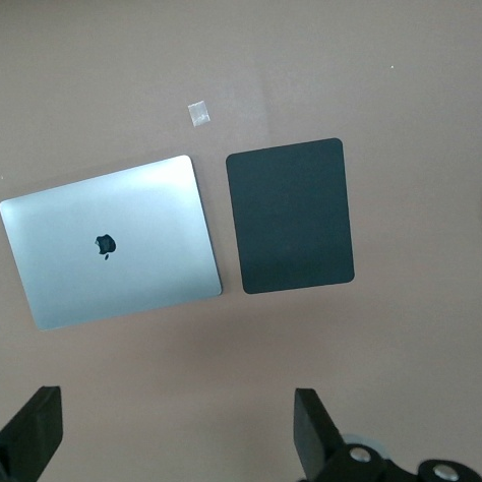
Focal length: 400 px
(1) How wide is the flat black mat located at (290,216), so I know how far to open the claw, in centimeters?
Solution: 16.0
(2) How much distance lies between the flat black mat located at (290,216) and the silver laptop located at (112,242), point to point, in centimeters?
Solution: 26.2
